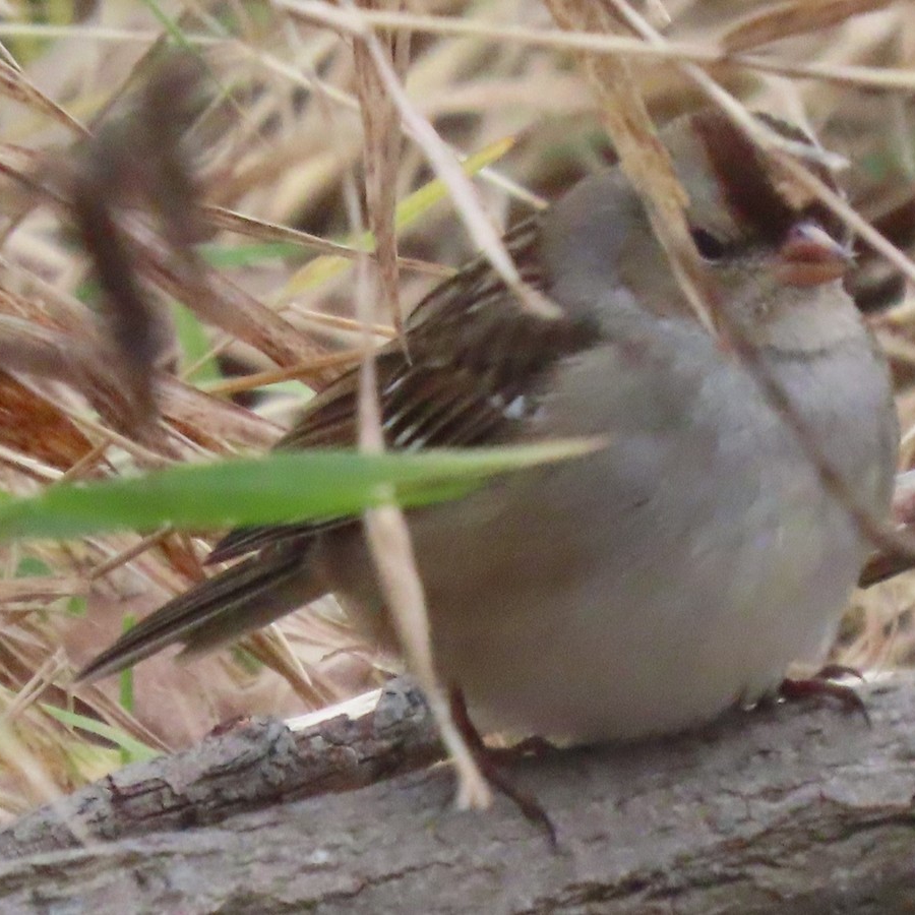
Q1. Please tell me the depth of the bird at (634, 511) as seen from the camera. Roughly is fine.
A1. 39 cm

